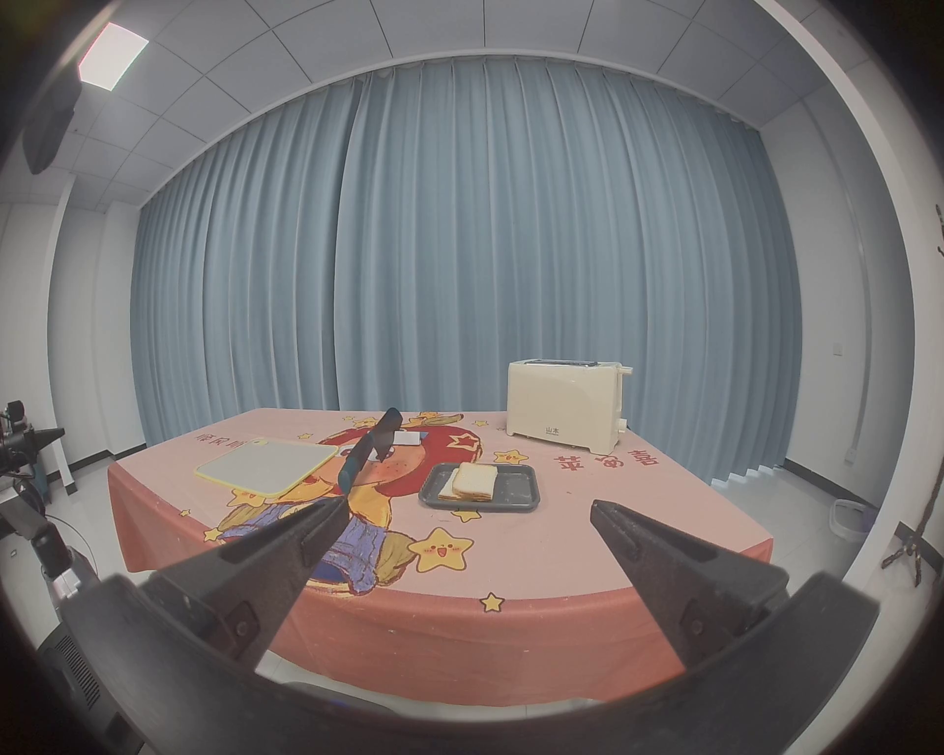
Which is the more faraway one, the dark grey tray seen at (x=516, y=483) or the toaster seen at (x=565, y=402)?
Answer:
That's the toaster.
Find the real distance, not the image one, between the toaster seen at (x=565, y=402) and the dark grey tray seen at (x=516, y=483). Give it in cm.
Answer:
Just about 19 cm.
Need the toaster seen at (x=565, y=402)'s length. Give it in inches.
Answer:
It measures roughly 9 in.
